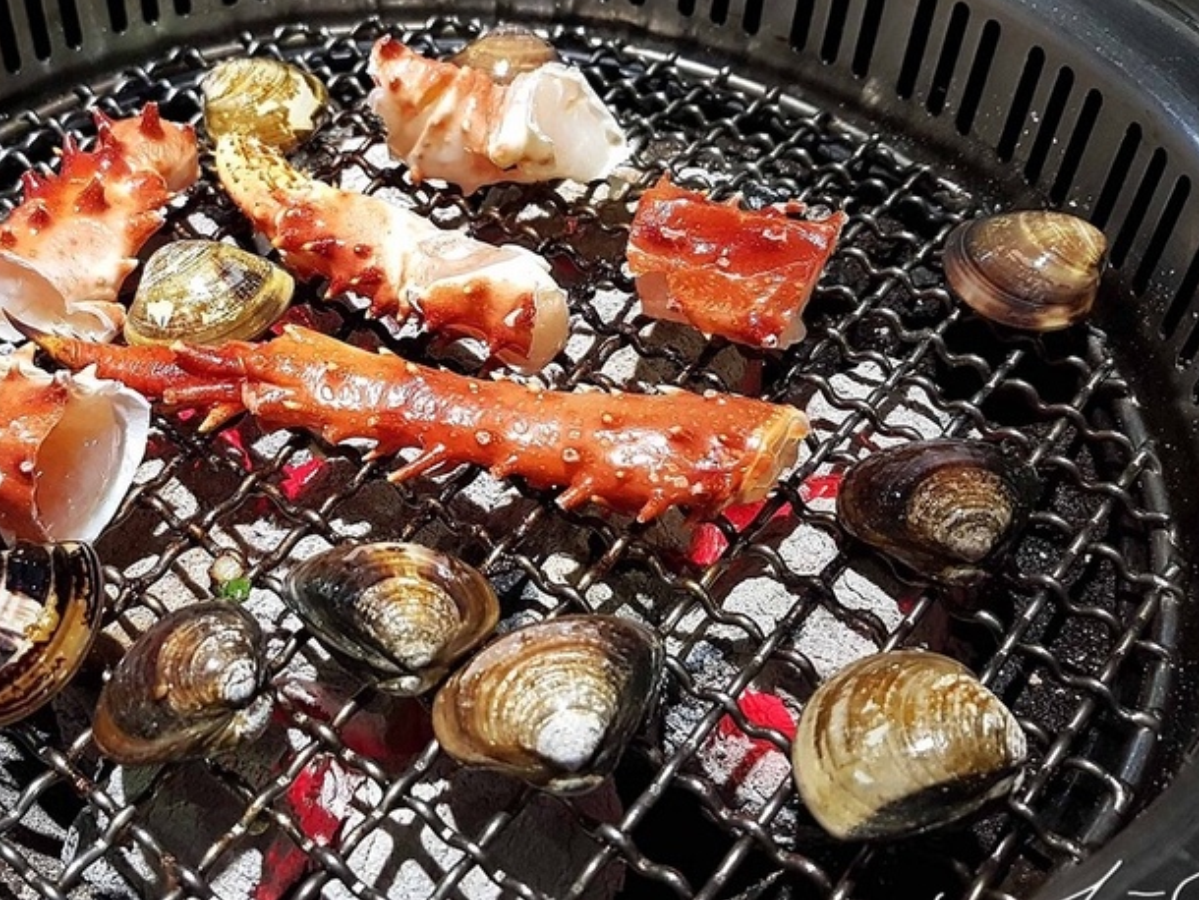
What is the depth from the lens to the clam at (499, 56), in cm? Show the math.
Edges: (452, 59), (559, 58)
Actual size parallel to the image plane ≈ 3.0 cm
Size in pixels = √((559 − 452)² + (59 − 58)²) = 107 px
Focal length ≈ 1250 px
Distance from the camera = focal length × actual size / size in pixels = 1250 × 3.0 / 107 = 35.0 cm
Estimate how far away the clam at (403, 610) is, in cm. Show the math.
Edges: (308, 557), (437, 685)
Actual size parallel to the image plane ≈ 3.2 cm
Size in pixels = √((437 − 308)² + (685 − 557)²) = 182 px
Distance from the camera = focal length × actual size / size in pixels = 1250 × 3.2 / 182 = 22.0 cm
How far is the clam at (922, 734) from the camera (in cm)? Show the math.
Edges: (791, 745), (1027, 745)
Actual size parallel to the image plane ≈ 3.9 cm
Size in pixels = 1027 − 791 = 236 px
Distance from the camera = focal length × actual size / size in pixels = 1250 × 3.9 / 236 = 20.7 cm
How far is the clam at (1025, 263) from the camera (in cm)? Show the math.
Edges: (942, 266), (1104, 266)
Actual size parallel to the image plane ≈ 3.8 cm
Size in pixels = 1104 − 942 = 162 px
Distance from the camera = focal length × actual size / size in pixels = 1250 × 3.8 / 162 = 29.3 cm
